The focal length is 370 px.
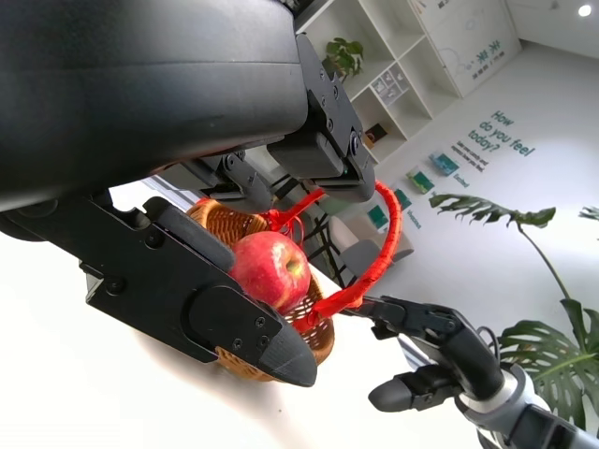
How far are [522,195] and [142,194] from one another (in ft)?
9.728

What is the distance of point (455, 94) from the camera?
3.788 m

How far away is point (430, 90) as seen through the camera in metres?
3.872

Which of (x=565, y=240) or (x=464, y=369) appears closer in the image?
(x=464, y=369)

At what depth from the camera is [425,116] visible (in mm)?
3933

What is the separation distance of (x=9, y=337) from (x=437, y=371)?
323mm

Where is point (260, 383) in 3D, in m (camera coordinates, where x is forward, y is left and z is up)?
(0.362, 0.043, -0.155)

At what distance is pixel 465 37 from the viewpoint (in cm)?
342.6

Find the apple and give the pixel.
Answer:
(271, 267)

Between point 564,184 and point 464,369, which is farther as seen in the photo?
point 564,184

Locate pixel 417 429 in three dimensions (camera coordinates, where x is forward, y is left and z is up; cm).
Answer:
(57.7, -17.8, -32.2)

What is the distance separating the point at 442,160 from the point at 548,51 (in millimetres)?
1315

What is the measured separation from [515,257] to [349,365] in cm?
245.6

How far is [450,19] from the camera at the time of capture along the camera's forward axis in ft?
10.852

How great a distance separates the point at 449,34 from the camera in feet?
11.104

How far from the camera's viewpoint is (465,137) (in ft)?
11.321

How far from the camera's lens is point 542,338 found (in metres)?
1.403

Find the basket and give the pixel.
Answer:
(318, 341)

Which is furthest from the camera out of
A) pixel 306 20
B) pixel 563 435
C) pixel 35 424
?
pixel 306 20
